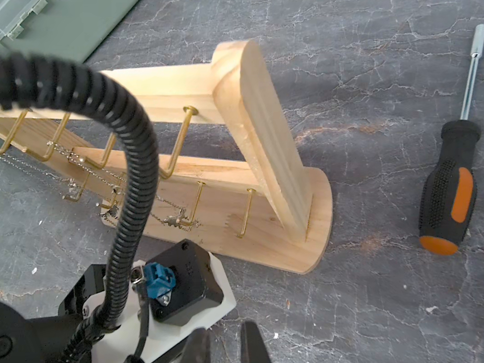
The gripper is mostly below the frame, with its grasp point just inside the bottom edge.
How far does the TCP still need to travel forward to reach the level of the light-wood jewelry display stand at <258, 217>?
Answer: Estimated 17.6 cm.
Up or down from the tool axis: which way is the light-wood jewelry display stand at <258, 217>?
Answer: It's down.
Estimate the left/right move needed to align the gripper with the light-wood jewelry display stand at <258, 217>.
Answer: Estimate: 3.1 cm to the right.
